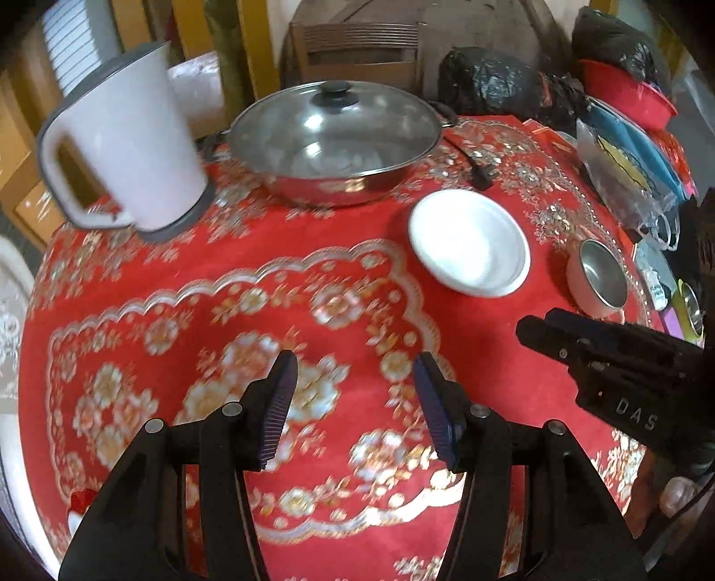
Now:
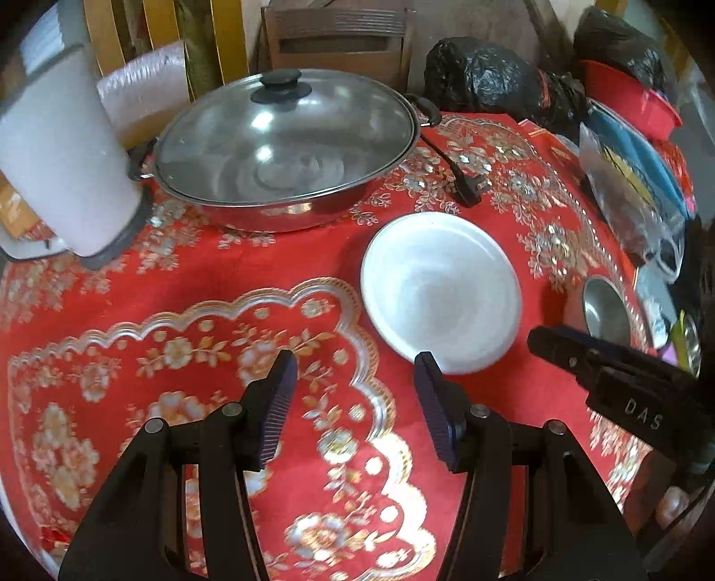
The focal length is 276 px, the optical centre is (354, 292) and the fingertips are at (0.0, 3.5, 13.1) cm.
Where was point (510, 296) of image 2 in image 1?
[522, 256]
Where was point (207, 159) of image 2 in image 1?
[269, 150]
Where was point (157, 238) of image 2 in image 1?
[225, 214]
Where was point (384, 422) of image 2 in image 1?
[432, 346]
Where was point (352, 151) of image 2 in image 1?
[388, 147]
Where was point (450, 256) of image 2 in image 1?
[474, 224]
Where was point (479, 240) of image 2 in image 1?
[497, 213]
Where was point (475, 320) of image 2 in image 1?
[497, 271]
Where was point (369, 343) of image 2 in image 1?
[415, 286]
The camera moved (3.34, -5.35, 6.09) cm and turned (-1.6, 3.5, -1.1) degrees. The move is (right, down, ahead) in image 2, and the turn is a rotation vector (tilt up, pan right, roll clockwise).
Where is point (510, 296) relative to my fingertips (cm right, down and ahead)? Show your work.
Same point in image 1: (522, 256)
Lens distortion: too large to triangulate
Estimated depth ≈ 19.7 cm
Right of the camera ≈ 12.6 cm
Down from the camera ≈ 0.3 cm
From the fingertips = (right, down, depth) - fingertips = (12.6, 0.3, 19.7) - (0.0, 3.5, 13.1) = (12.6, -3.2, 6.6) cm
Is that point where the fingertips would close? no
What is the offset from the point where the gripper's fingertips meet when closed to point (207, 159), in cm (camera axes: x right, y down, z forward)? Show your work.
Same point in image 1: (269, 150)
Lens distortion: too large to triangulate
Estimated depth ≈ 24.6 cm
Right of the camera ≈ -16.1 cm
Down from the camera ≈ -14.6 cm
From the fingertips = (right, down, depth) - fingertips = (-16.1, -14.6, 24.6) - (0.0, 3.5, 13.1) = (-16.1, -18.1, 11.5) cm
Is that point where the fingertips would close? no
